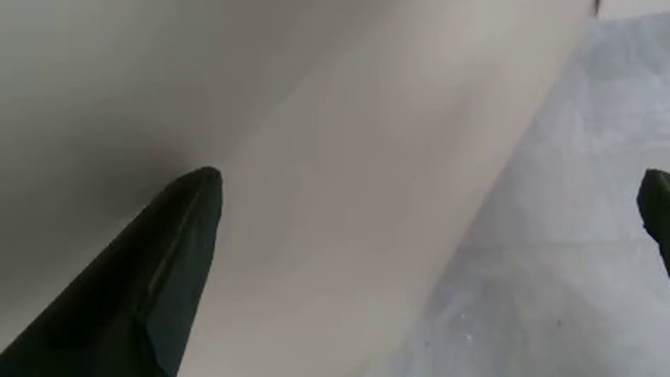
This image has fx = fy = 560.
**Question:** What's the depth of the spot at x=525, y=208 in this frame in m? Round it.
**Answer:** 0.65 m

**Question:** Distance of the spot at x=549, y=359 from the lens in m? Round it.
**Answer:** 0.61 m

**Question:** Say whether the spot at x=445, y=328 is located less than 1 m from the camera that shot this. Yes or no?
**Answer:** Yes

**Question:** Depth reading at the spot at x=650, y=50 in m? Round it.
**Answer:** 0.60 m

**Question:** What's the distance from my viewpoint to the spot at x=566, y=140 in m? Round it.
**Answer:** 0.64 m

**Question:** Along the viewing direction, how far away is the spot at x=592, y=304 in m? Round it.
**Answer:** 0.60 m

**Question:** How far is the spot at x=462, y=330 from me, looking through this camera in m? Round it.
**Answer:** 0.66 m

